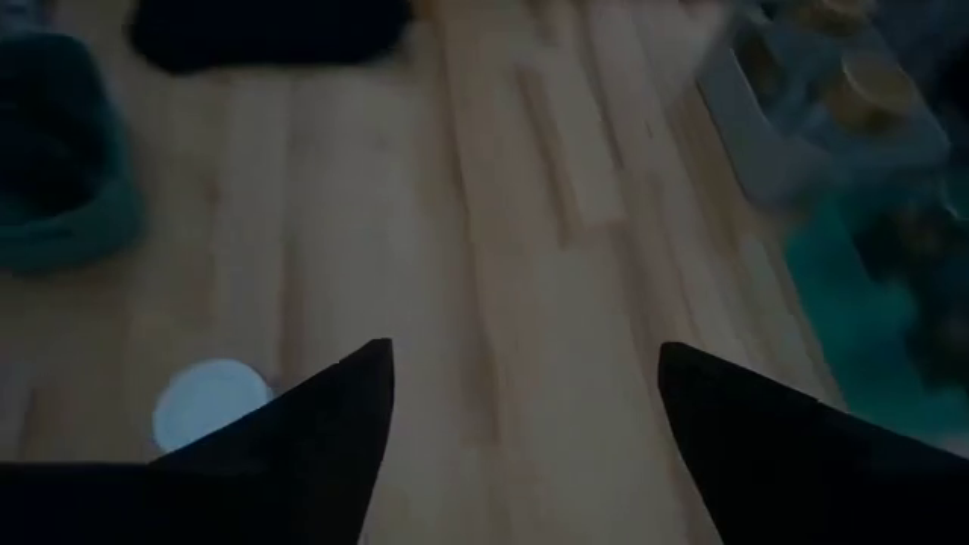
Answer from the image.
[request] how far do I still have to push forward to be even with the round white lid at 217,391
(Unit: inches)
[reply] 3.1 inches
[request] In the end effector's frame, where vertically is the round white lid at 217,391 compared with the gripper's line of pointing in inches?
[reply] down by 2.4 inches
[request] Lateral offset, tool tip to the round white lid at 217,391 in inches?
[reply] left by 4.8 inches
